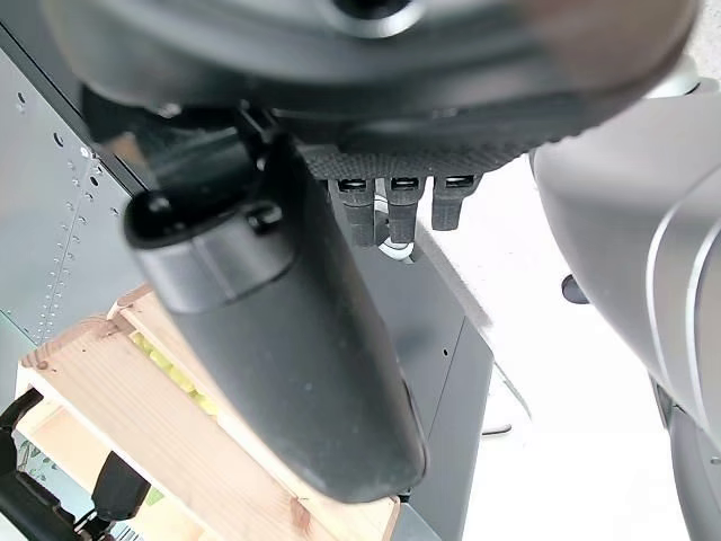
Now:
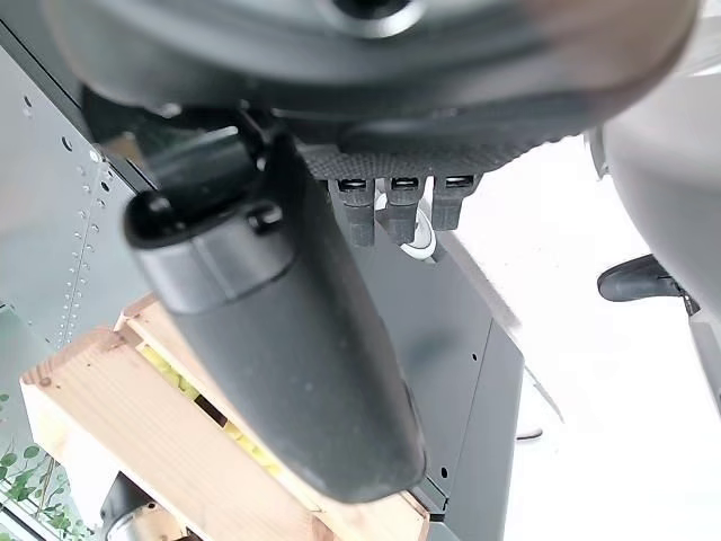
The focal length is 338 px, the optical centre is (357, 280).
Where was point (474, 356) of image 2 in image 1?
[445, 352]
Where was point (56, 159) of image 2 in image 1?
[46, 153]
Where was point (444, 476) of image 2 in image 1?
hidden
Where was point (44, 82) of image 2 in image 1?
[39, 78]
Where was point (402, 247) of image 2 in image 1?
[381, 248]
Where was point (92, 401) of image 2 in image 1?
[86, 387]
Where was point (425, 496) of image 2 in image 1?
hidden
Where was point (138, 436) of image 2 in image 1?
[129, 420]
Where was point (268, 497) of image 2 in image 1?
[251, 478]
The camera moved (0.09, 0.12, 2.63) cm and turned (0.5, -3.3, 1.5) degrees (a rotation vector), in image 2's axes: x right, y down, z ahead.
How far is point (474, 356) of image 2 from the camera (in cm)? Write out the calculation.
Match in image 1: (445, 352)
Lens distortion: small
Corrected for the turn = (445, 352) rotated by (-0.5, 3.3, -1.5) degrees = (468, 354)
Parallax in x = 468 − 474 = -6 px, too small to triangulate
Depth ≈ 57.7 cm
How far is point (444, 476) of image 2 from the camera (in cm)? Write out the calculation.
Match in image 1: hidden, so can't triangulate
Depth ≈ 41.9 cm
